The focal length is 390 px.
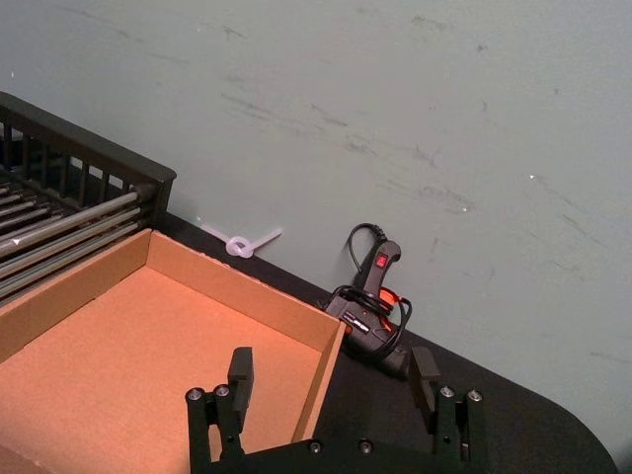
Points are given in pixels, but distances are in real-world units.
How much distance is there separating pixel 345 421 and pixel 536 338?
0.728 ft

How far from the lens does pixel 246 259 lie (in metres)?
0.438

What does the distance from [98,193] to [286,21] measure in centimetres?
24.4

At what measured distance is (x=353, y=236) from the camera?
405mm

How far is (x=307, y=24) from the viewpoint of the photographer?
1.148 ft

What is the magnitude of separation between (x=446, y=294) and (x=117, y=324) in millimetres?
304

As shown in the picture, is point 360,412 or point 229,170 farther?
point 229,170

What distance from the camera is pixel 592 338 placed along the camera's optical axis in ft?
1.216

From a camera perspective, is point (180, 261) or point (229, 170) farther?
point (229, 170)

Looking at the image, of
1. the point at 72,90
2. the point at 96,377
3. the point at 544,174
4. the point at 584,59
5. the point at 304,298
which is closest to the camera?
the point at 96,377

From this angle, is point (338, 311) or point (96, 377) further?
point (338, 311)

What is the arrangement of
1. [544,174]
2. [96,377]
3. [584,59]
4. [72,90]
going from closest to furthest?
[96,377] → [584,59] → [544,174] → [72,90]

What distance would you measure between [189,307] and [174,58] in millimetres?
259

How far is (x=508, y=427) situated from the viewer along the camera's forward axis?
1.162 ft

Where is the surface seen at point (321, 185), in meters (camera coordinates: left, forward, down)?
(-0.003, 0.396, -0.059)

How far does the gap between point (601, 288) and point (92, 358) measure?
0.426 metres

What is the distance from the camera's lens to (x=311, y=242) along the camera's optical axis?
42.3 centimetres

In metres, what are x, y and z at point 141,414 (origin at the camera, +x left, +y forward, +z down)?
(0.112, 0.245, 0.109)

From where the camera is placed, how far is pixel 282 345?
1.127 ft

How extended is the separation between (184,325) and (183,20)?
29.9cm

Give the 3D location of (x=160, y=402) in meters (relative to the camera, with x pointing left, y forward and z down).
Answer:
(0.105, 0.256, 0.106)

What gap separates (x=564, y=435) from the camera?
37.0 cm

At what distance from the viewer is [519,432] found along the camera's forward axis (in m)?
0.353
